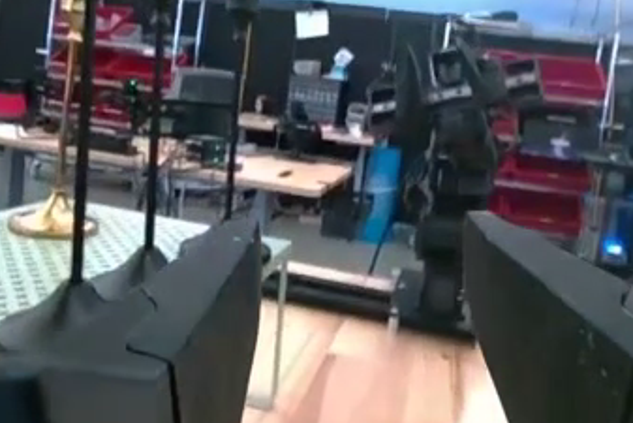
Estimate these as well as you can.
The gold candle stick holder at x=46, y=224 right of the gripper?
No
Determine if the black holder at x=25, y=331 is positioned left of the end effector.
Yes
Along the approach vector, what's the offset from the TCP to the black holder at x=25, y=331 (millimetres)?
119 mm
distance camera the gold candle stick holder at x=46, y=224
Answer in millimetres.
458 mm
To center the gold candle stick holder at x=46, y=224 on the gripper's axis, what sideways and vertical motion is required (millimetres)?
Left 211 mm / down 162 mm
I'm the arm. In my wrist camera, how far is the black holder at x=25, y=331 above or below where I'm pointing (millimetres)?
Down 112 mm
